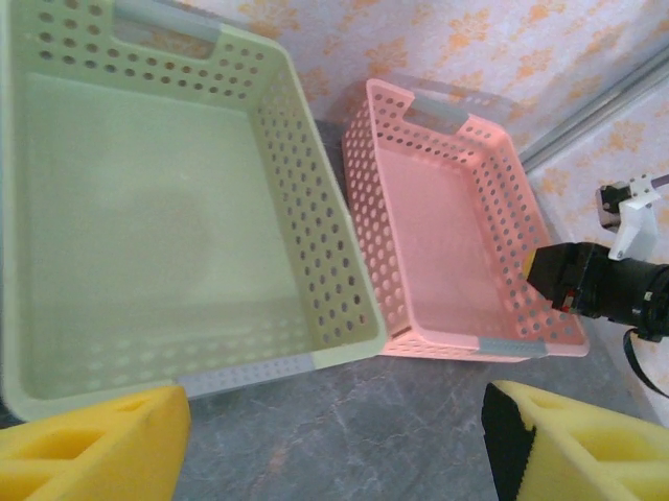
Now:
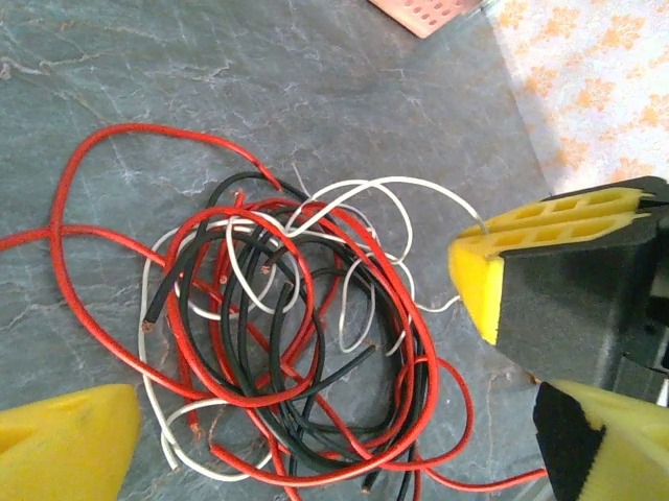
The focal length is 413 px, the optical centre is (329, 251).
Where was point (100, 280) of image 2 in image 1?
out of view
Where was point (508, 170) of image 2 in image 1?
hidden
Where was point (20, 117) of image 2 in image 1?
out of view
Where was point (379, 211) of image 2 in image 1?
out of view
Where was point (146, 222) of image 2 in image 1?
out of view
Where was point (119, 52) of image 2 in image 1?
out of view
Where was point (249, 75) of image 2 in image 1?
out of view
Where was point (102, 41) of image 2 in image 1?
out of view
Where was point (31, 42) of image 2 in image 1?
out of view
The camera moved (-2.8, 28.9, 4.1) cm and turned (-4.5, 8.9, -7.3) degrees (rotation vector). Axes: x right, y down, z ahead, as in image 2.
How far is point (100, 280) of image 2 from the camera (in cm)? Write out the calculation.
Match in image 1: out of view, so can't triangulate
Depth by eye ~ 14.5 cm
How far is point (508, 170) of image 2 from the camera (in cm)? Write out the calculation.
Match in image 1: hidden, so can't triangulate
Depth by eye ~ 51.5 cm
